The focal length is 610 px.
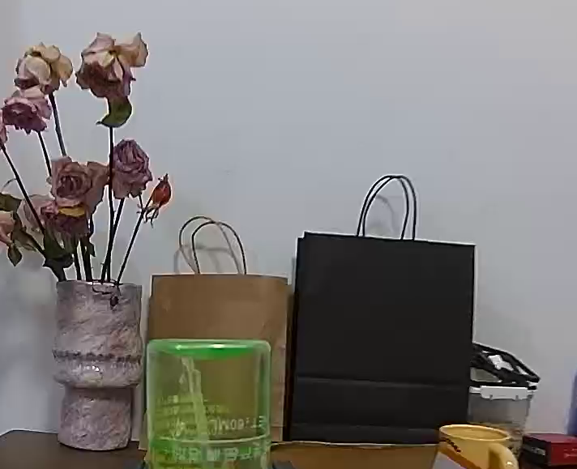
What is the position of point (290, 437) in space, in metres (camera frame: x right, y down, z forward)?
(0.006, 0.276, 0.799)

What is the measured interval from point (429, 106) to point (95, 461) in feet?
2.48

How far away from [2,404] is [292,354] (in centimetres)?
49.0

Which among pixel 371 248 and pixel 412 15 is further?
pixel 412 15

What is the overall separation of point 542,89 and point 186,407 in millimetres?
1038

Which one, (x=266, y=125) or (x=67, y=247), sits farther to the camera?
(x=266, y=125)

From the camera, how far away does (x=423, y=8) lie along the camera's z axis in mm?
1004

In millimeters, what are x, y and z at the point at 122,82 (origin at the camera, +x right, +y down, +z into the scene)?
(-183, -177, 657)

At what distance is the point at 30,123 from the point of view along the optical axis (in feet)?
2.30

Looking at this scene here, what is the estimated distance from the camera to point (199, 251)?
3.046ft

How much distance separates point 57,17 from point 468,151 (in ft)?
2.42

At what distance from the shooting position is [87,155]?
94.4 cm

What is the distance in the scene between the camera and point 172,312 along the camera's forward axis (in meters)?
0.88

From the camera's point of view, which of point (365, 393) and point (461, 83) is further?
point (461, 83)

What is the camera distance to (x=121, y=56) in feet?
2.12

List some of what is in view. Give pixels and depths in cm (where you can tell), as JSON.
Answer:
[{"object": "clear green plastic bottle", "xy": [209, 434]}, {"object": "black bag", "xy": [380, 338], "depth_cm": 82.1}, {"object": "brown paper bag", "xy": [214, 304], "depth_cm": 87.3}]

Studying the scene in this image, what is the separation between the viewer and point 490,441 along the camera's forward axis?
0.68 metres

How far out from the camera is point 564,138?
0.99 metres
